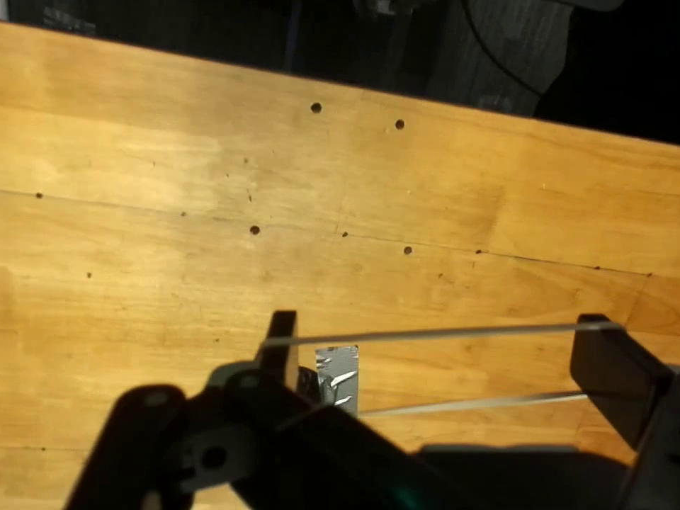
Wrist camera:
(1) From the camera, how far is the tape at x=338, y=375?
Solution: About 596 mm
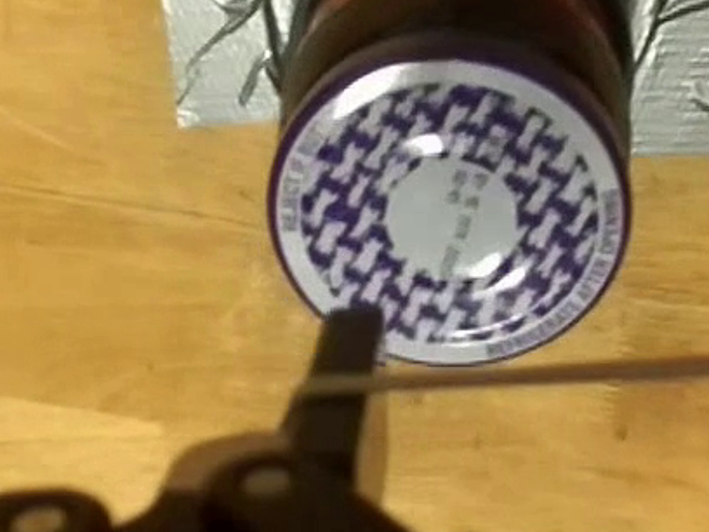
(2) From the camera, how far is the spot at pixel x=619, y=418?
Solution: About 413 mm
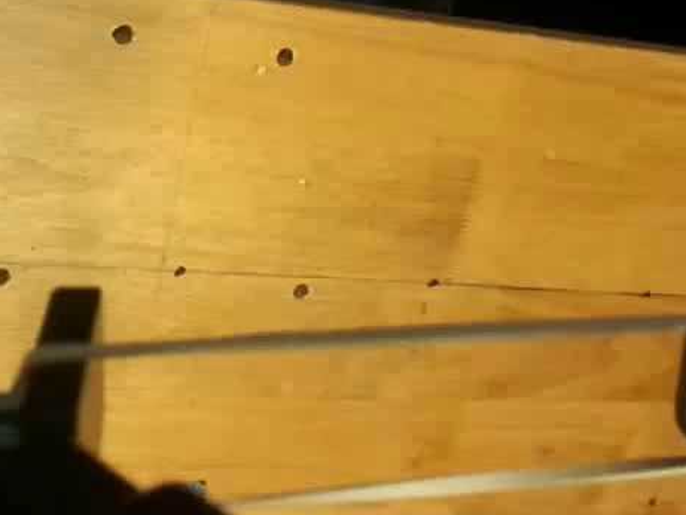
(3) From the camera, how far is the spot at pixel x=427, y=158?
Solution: About 575 mm
